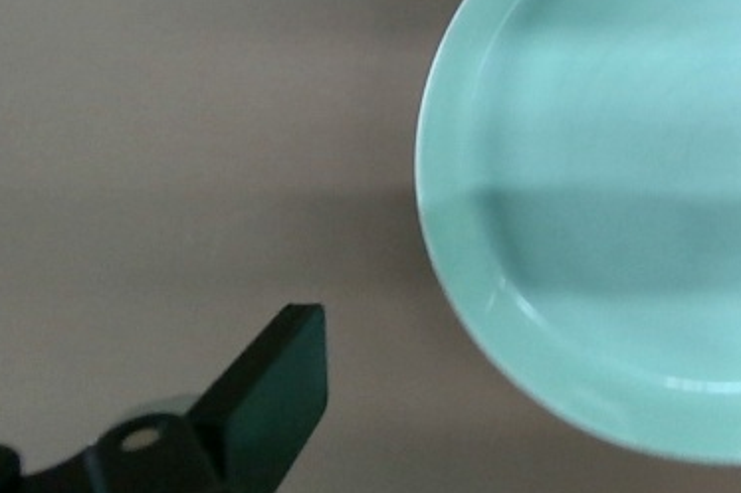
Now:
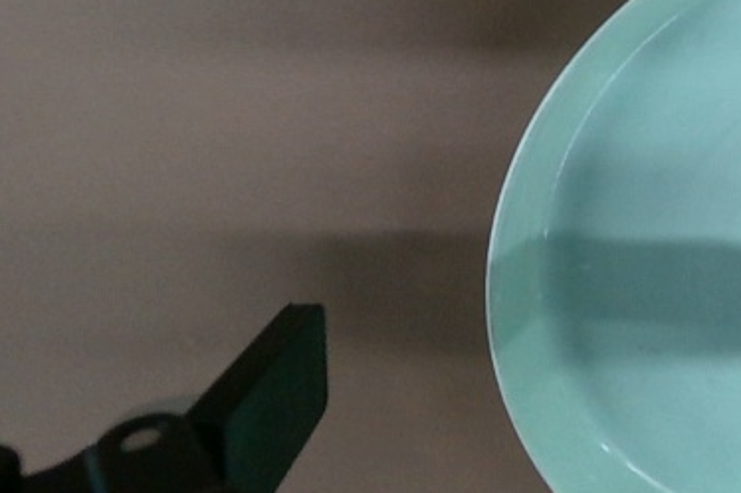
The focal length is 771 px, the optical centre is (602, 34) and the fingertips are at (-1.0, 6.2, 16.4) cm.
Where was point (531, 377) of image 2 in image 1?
[477, 299]
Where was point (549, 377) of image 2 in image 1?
[493, 300]
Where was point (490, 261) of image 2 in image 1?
[420, 208]
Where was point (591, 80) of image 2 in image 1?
[477, 36]
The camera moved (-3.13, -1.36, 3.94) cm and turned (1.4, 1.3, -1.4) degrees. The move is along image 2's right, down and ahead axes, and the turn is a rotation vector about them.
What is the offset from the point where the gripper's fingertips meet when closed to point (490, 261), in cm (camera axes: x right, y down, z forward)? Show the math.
Match in image 1: (420, 208)
Lens distortion: small
With the camera's turn undone = (420, 208) rotated by (-1.4, -1.3, 1.4) degrees = (396, 224)
Shift in x = 396 − 490 = -94 px
Pixels from centre = 396 − 602 = -206 px
Depth = (focal length × move right − pixels from centre × move ahead) ÷ shift = (771 × (-3.13) − (-206) × 3.94) ÷ (-94) = (-2413.23 − (-811.64)) ÷ (-94) = -1601.59 ÷ (-94) = 17.0 cm
Right of the camera = (x − centre x) × depth ÷ focal length = (490 − 602) × 17.0 ÷ 771 = -2.5 cm
Down from the camera = (y − centre y) × depth ÷ focal length = (261 − 34) × 17.0 ÷ 771 = 5.0 cm
From the fingertips = (right, down, depth) − fingertips = (-2.5, 5.0, 17.0) − (-1.0, 6.2, 16.4) = (-1.5, -1.2, 0.6) cm
Between the fingers? maybe
